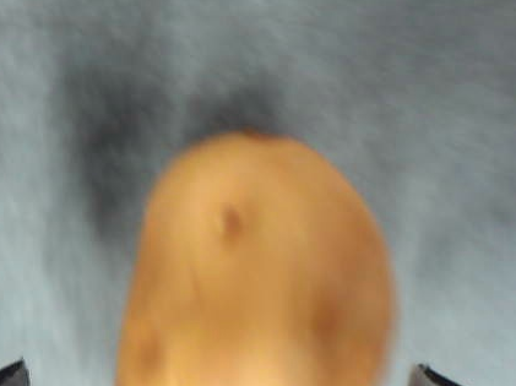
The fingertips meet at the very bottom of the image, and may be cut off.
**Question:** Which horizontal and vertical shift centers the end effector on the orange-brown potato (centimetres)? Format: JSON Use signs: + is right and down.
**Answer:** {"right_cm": 0.6, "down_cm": -2.3}

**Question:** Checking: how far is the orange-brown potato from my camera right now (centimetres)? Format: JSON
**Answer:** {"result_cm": 11.2}

